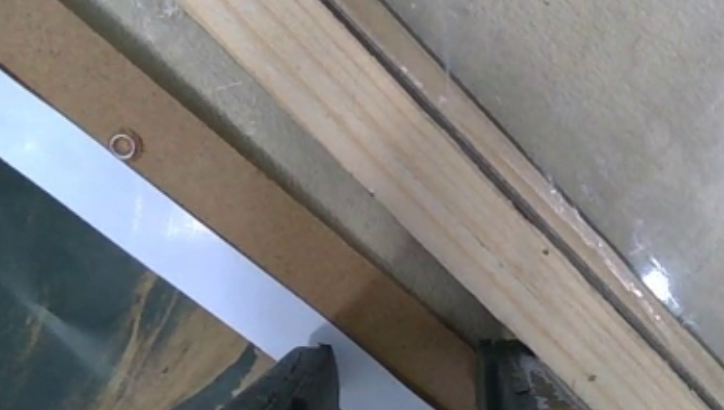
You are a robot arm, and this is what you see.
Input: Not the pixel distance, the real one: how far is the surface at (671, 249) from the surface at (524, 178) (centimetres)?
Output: 3.0 cm
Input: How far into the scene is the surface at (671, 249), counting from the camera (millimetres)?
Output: 142 mm
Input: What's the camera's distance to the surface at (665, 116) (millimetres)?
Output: 136 mm
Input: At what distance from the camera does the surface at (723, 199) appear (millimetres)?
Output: 139 mm
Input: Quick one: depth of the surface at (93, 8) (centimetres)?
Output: 13.7 cm
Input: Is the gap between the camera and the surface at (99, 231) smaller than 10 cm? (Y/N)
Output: N
